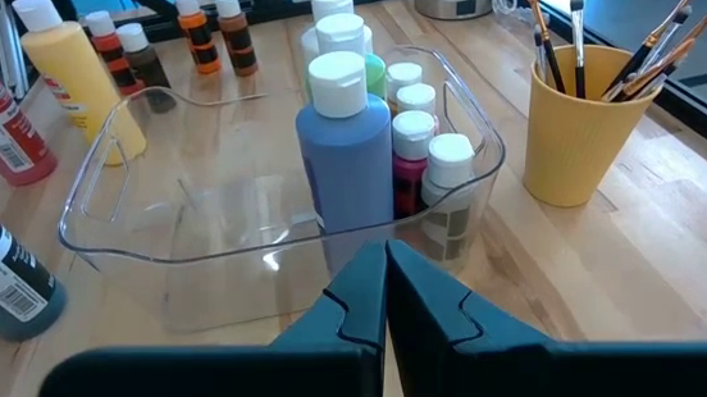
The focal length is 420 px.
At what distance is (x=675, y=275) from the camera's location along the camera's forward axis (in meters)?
0.285

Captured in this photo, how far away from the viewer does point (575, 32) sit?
0.992 feet

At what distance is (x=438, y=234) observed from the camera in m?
0.253

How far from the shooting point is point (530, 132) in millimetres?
321

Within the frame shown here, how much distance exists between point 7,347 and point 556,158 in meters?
0.419

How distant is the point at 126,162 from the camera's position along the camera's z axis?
431mm

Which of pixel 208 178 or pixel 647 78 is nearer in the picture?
pixel 647 78

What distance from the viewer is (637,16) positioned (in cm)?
228.0

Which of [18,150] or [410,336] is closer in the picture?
[410,336]

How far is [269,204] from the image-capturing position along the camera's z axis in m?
0.374

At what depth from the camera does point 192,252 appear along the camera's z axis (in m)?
0.343

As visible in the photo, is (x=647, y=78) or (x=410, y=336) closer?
(x=410, y=336)

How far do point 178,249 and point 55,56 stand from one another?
0.642ft

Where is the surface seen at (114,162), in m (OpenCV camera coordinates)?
(-0.250, -0.038, 0.433)

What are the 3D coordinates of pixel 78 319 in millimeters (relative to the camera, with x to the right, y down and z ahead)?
(-203, 89, 307)

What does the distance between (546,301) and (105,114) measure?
417 mm

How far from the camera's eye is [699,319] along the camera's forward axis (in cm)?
26.3

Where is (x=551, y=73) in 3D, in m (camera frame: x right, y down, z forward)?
(0.145, -0.091, 0.301)

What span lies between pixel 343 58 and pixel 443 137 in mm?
85

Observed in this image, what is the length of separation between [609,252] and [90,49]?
46.2 cm

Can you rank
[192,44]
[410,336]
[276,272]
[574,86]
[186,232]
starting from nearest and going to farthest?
[410,336] < [276,272] < [574,86] < [186,232] < [192,44]

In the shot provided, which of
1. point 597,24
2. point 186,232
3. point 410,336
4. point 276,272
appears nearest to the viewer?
point 410,336

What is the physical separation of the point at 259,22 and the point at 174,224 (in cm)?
43.5
